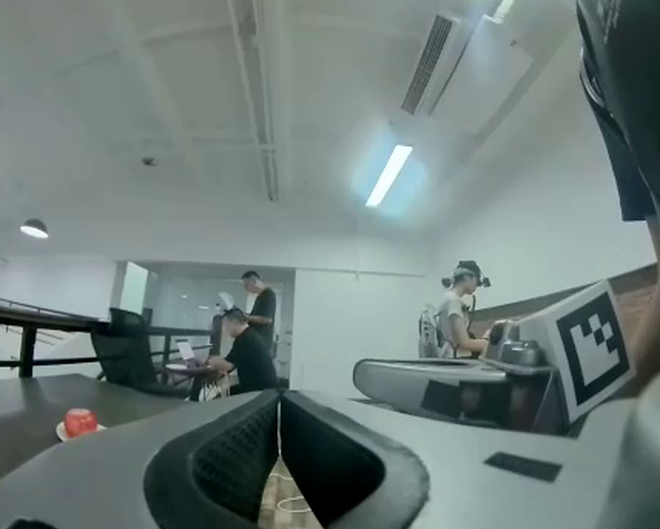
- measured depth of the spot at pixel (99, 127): 1.99 metres
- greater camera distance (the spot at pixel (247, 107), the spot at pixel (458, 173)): the spot at pixel (458, 173)
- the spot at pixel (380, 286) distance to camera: 4.00 metres
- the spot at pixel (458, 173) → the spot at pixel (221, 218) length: 3.90 metres
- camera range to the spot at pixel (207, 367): 1.53 metres
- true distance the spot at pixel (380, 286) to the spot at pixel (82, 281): 5.69 metres
